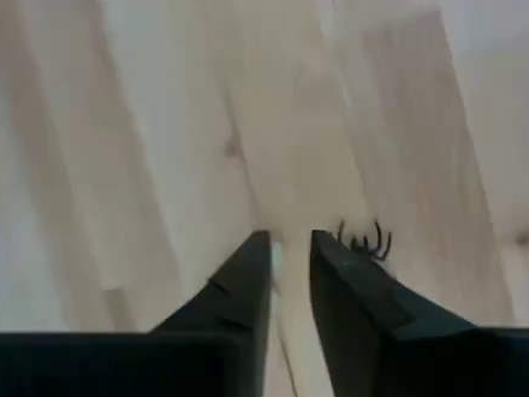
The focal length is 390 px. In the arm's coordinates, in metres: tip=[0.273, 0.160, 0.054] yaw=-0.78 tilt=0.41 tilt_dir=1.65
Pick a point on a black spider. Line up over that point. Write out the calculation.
Black spider: at (373, 250)
Going straight down, the gripper lands at: (327, 219)
Offset right in the image ≈ 0.018 m
Offset up in the image ≈ -0.011 m
Image right, in the arm's axes = (cos(yaw), sin(yaw)) = (cos(-0.78), sin(-0.78)) = (0.711, -0.703)
Image up, in the arm's axes = (-sin(yaw), cos(yaw)) = (0.703, 0.711)
Move = offset right × image right + offset up × image up = 0.018 × (0.711, -0.703) + (-0.011) × (0.703, 0.711) = (0.005, -0.020) m
New position = tip + move = (0.273, 0.160) + (0.005, -0.020) = (0.278, 0.140) m
Length of the move = √(0.005² + (-0.020)²) = 0.021 m
Lined up before moving (within 0.02 m)? 0.021 ≥ 0.02, so no
